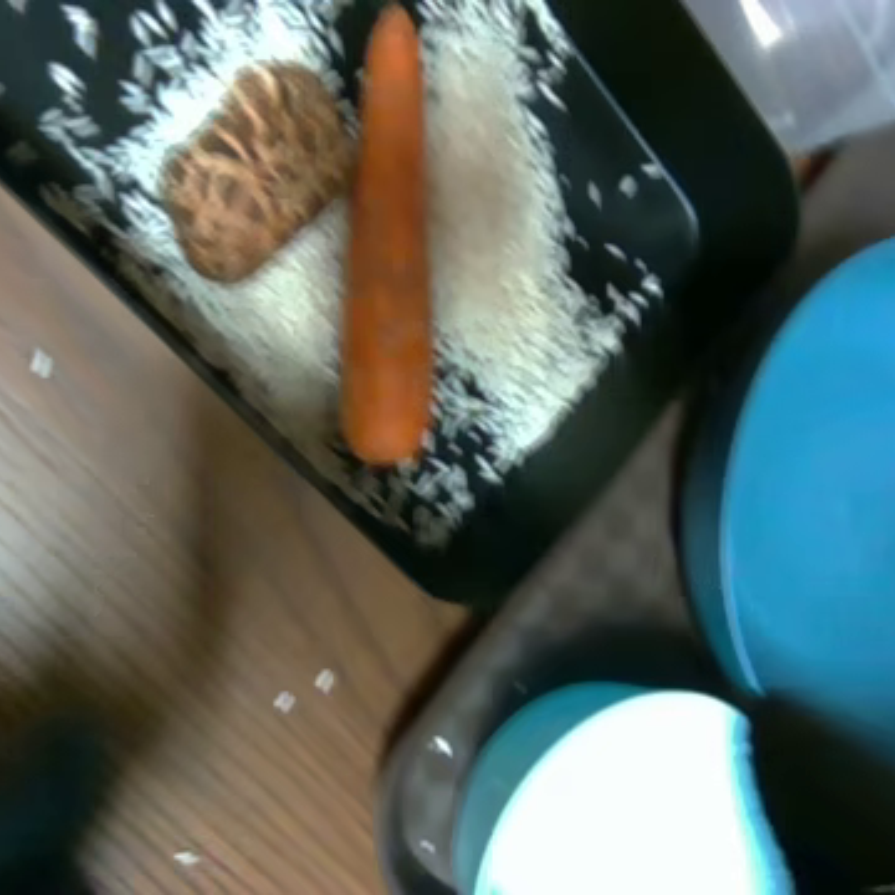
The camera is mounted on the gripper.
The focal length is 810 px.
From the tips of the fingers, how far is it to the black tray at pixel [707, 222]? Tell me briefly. Approximately 25.6 cm.
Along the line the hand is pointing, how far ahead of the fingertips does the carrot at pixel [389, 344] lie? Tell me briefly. 15.1 cm along the approach axis.
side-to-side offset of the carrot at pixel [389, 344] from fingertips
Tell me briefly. Should be 0.8 cm left.
